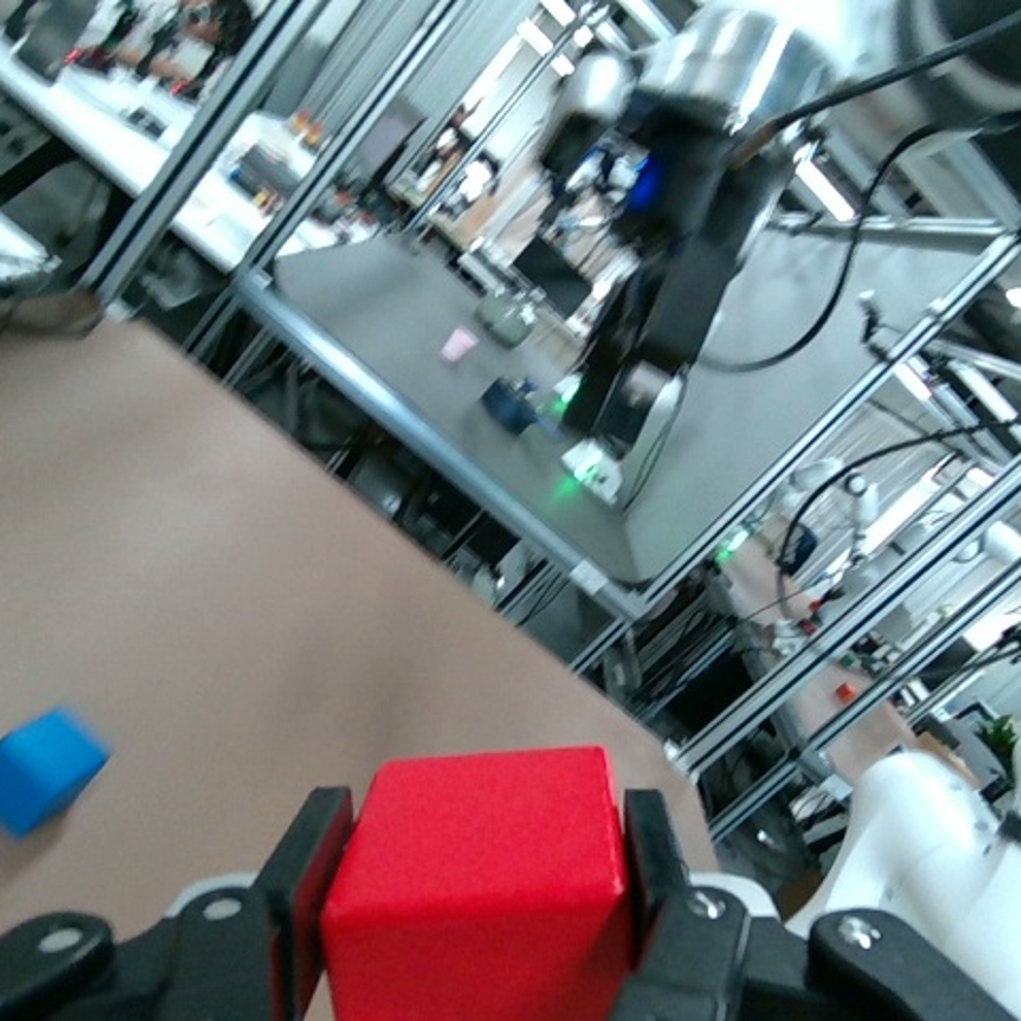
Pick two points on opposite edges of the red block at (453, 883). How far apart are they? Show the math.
Physical span ≈ 4.7 cm
Endpoints: (332, 883), (628, 883)
Span in pixels = 628 - 332 = 296 px
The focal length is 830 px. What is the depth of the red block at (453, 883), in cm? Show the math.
Distance from the camera = focal length * physical span / span in pixels = 830 * 4.7 / 296 = 13.2 cm
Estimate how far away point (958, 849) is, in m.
0.650
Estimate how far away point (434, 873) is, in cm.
13.4
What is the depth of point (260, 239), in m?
1.751
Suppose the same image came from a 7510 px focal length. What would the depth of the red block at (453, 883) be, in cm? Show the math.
Distance from the camera = focal length * physical span / span in pixels = 7510 * 4.7 / 296 = 119.2 cm
